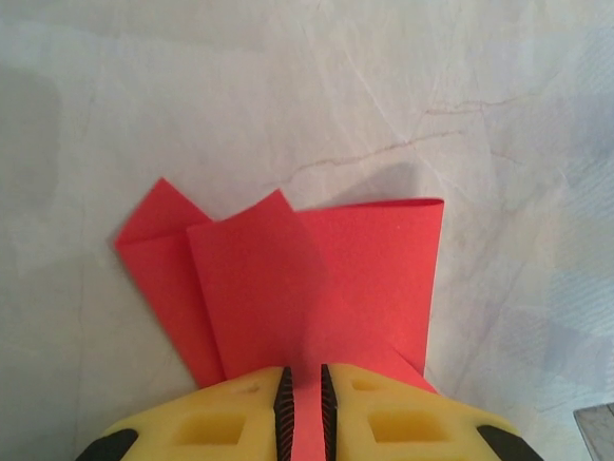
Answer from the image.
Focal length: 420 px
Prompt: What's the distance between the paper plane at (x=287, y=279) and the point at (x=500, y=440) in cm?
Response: 4.7

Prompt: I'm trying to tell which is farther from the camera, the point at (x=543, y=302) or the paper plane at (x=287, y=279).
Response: point at (x=543, y=302)

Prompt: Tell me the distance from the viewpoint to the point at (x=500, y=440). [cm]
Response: 5.9

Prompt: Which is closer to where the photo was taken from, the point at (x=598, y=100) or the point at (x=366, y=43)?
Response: point at (x=366, y=43)

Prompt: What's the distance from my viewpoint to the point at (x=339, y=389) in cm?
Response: 7.5

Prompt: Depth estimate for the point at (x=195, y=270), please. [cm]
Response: 7.5

